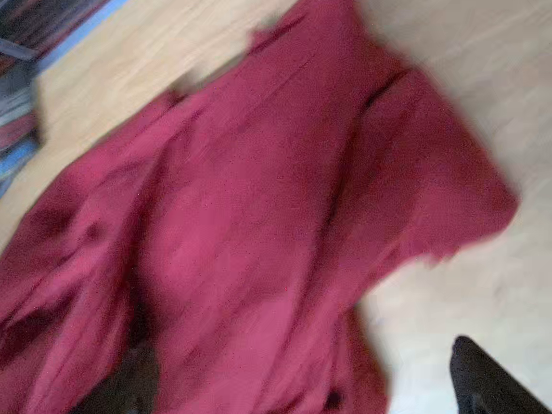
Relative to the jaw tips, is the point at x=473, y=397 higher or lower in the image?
Lower.
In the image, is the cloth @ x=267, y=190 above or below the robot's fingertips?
Above.
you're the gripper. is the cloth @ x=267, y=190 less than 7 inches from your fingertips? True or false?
True.
